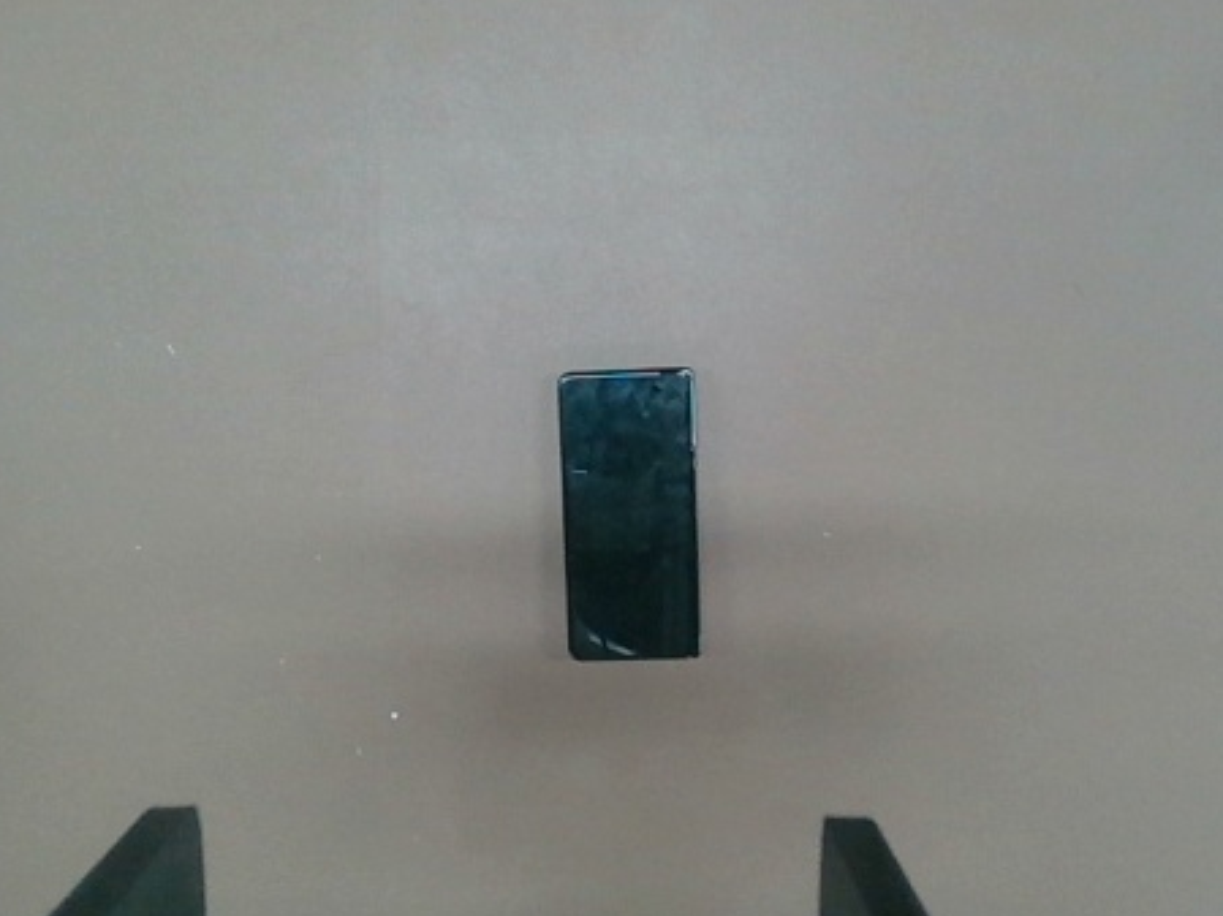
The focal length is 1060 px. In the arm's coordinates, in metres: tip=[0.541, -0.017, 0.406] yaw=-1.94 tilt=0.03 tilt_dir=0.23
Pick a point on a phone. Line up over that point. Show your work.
Phone: at (629, 433)
Where the gripper would land: (578, 503)
Offset right in the image ≈ 0.027 m
Offset up in the image ≈ 0.037 m
Image right, in the arm's axes = (cos(yaw), sin(yaw)) = (cos(-1.94), sin(-1.94)) = (-0.361, -0.933)
Image up, in the arm's axes = (-sin(yaw), cos(yaw)) = (0.933, -0.361)
Move = offset right × image right + offset up × image up = 0.027 × (-0.361, -0.933) + 0.037 × (0.933, -0.361) = (0.025, -0.039) m
New position = tip + move = (0.541, -0.017) + (0.025, -0.039) = (0.566, -0.056) m
Length of the move = √(0.025² + (-0.039)²) = 0.046 m
Already lined up (within 0.02 m)? 0.046 ≥ 0.02, so no
